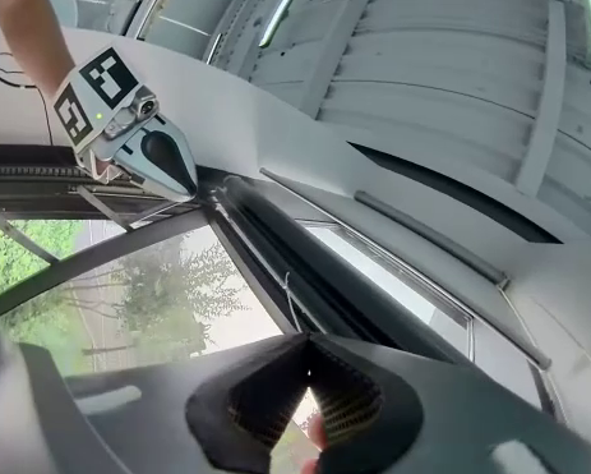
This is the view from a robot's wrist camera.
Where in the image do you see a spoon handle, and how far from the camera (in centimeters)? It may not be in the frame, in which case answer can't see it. can't see it
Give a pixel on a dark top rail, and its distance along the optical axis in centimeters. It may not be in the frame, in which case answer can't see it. (285, 258), 28.6cm
